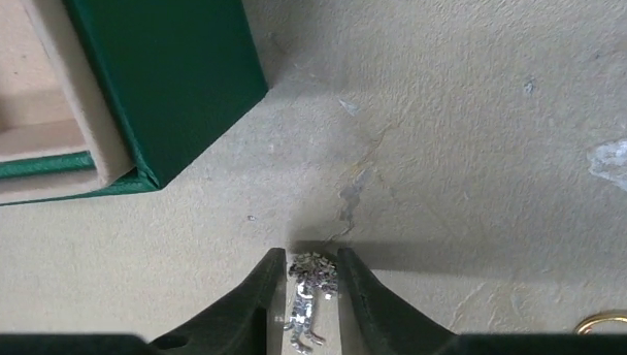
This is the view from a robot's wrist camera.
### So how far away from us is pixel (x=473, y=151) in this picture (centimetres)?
Depth: 12.3 cm.

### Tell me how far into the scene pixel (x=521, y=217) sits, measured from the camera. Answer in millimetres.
128 mm.

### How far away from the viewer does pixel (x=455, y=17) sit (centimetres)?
About 10.9 cm.

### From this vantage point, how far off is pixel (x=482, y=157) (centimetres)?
Somewhere near 12.3 cm.

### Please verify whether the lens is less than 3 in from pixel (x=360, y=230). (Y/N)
N

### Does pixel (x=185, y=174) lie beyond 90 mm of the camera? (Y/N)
Y

